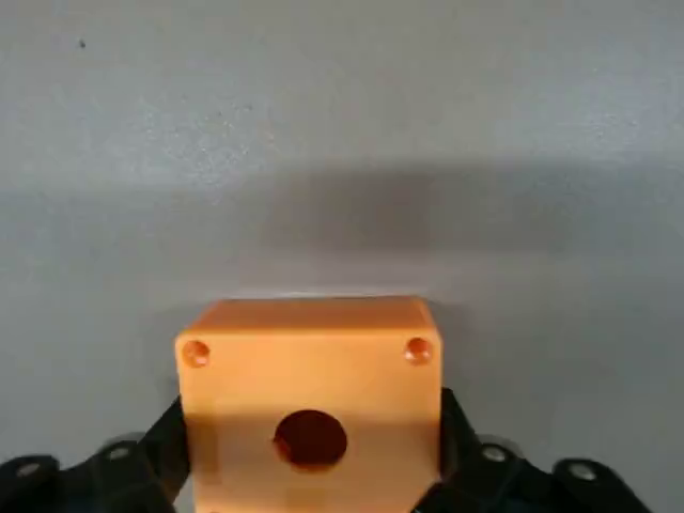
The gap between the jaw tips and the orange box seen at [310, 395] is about 0.040m.
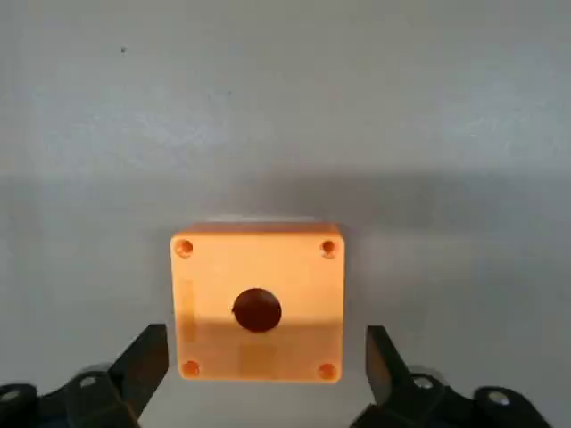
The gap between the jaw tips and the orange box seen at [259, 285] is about 0.022m.
